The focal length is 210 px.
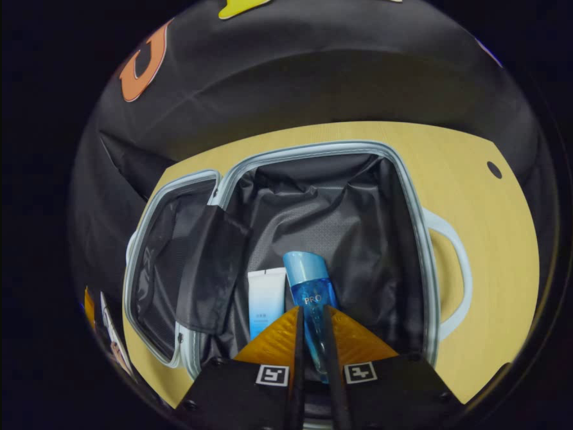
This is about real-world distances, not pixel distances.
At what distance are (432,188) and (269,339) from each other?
13.36 inches

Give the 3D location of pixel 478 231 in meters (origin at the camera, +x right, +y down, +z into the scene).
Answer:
(0.288, 0.017, 0.221)

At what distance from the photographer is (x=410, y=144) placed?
35.7 centimetres

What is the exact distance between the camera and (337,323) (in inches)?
4.25

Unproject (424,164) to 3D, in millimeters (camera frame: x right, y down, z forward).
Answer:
(249, -116, 319)

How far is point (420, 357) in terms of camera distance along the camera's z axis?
0.055 metres

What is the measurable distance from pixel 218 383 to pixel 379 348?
7.6 centimetres

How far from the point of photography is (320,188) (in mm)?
306

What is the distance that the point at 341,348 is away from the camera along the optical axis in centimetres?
8.0

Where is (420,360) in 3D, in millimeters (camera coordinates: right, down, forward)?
(54, 67, 53)

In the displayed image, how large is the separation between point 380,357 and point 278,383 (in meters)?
0.049

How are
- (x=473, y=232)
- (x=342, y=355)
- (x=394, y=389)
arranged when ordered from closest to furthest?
(x=394, y=389) → (x=342, y=355) → (x=473, y=232)

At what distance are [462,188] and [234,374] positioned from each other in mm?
410

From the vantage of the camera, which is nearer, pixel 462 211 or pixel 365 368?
pixel 365 368

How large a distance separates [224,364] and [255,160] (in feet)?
0.922

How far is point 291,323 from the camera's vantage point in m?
0.110

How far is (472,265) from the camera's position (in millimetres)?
198

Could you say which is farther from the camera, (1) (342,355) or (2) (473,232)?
(2) (473,232)

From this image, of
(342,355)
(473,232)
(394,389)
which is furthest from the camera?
(473,232)

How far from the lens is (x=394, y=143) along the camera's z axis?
36.9 centimetres

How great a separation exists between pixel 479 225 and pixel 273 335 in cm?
33.7

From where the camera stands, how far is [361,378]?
5.1 cm

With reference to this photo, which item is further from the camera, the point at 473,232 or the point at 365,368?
the point at 473,232
